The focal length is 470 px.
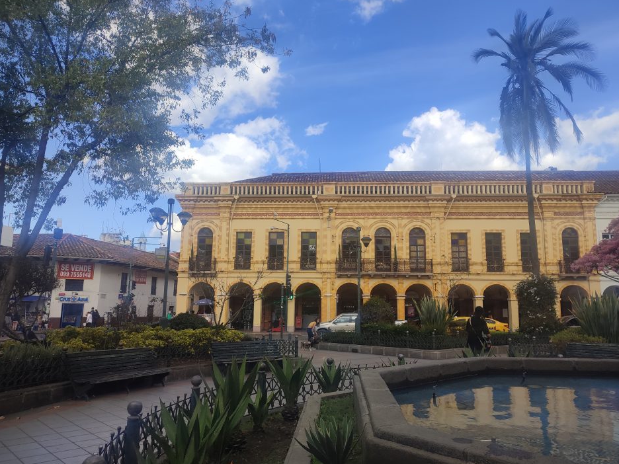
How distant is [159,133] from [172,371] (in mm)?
5337

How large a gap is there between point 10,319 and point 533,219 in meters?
29.5

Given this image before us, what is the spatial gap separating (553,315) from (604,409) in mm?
14679

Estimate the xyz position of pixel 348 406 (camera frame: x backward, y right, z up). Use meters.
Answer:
(-6.05, 0.50, -2.24)

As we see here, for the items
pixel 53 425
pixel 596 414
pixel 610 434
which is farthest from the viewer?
pixel 53 425

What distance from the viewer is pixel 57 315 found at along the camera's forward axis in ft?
103

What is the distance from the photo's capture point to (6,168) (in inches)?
401

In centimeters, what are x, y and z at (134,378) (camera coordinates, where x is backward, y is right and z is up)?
(-911, -336, -281)

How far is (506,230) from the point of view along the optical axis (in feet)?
99.9

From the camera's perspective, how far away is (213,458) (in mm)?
4156

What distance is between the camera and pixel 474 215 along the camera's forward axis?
101 ft

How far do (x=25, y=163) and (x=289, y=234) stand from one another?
2227 cm

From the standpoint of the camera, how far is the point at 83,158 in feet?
32.4

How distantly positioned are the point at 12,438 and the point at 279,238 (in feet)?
84.7

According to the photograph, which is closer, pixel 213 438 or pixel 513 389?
pixel 213 438

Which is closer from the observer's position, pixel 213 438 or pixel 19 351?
pixel 213 438

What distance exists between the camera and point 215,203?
3184 cm

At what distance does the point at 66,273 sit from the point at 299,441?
32055mm

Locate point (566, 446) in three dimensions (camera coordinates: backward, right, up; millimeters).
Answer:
(-4306, 2360, -1971)

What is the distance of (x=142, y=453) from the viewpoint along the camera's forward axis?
4232mm

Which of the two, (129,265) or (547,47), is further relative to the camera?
(129,265)

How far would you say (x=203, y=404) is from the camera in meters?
4.09

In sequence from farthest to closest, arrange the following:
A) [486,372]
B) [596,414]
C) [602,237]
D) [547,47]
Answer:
[602,237] → [547,47] → [486,372] → [596,414]
